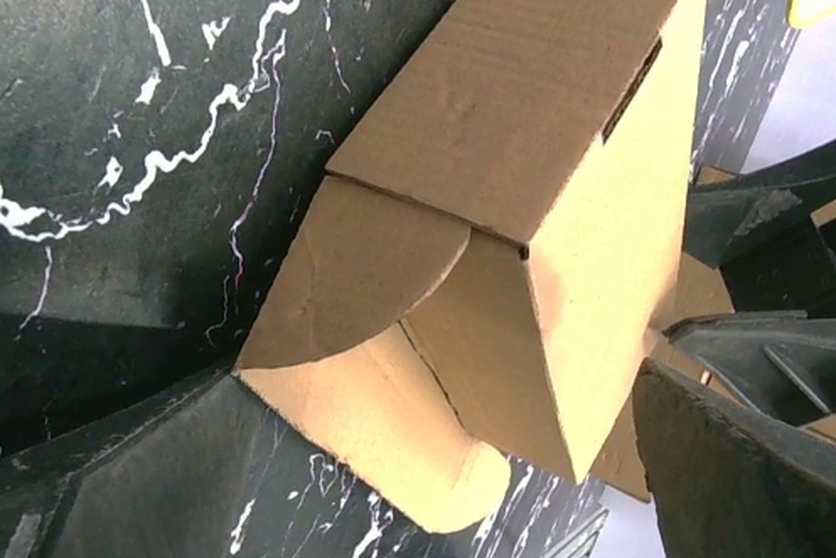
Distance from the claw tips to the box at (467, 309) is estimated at 1.7 cm.
